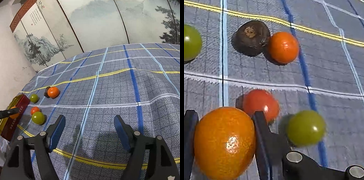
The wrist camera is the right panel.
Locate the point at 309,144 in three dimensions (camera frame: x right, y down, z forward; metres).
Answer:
(0.034, 0.051, 0.192)

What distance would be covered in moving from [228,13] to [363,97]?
22.7 cm

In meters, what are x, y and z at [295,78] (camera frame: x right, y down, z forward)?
(0.026, -0.013, 0.252)

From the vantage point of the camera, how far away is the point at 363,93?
300 millimetres

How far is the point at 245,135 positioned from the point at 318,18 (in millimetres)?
310

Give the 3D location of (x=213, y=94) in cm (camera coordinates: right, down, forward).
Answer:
(-5.7, 0.4, 19.5)

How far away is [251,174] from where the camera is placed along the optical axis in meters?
0.172

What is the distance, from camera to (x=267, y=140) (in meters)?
0.092

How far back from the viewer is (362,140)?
252 mm

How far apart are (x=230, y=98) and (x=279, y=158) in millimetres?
127

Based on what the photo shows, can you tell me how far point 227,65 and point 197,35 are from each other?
0.159 ft

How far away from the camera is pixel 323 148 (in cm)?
22.0

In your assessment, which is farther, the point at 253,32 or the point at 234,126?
the point at 253,32

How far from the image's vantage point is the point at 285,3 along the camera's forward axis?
1.099 ft

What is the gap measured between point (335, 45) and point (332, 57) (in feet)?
0.117

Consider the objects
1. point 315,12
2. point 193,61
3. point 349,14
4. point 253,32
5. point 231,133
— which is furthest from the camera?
point 349,14

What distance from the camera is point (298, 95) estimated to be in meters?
0.241

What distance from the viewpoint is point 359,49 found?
1.184 ft

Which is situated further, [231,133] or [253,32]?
[253,32]

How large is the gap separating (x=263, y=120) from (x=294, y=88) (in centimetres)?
14.0

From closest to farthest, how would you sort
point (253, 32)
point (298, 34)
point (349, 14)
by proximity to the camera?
point (253, 32), point (298, 34), point (349, 14)

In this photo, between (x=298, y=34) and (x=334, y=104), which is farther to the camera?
(x=298, y=34)

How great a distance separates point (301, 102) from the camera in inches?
9.33
